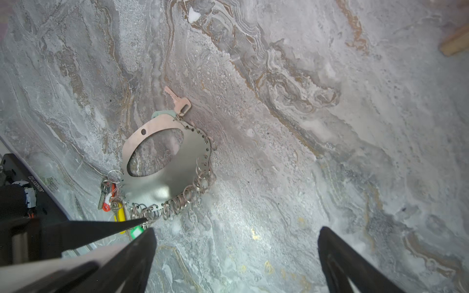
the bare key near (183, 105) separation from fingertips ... 19 cm
